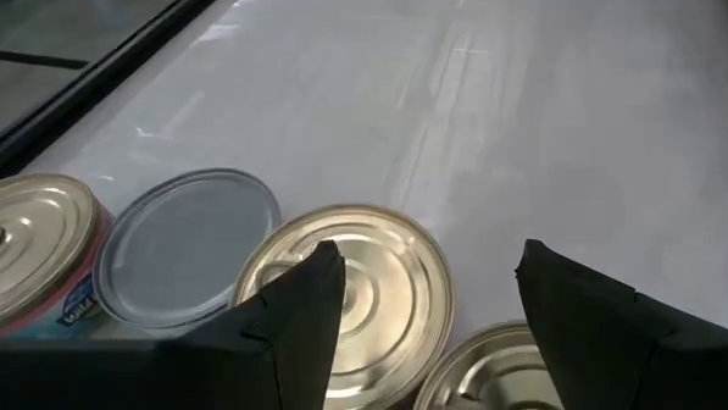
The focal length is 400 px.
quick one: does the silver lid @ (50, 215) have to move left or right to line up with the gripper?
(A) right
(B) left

A

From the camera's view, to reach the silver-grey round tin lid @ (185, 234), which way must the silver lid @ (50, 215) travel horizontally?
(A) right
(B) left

A

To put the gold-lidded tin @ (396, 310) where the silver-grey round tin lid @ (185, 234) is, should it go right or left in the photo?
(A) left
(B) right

A

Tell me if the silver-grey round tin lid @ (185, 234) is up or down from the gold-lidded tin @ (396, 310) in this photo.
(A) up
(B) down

A

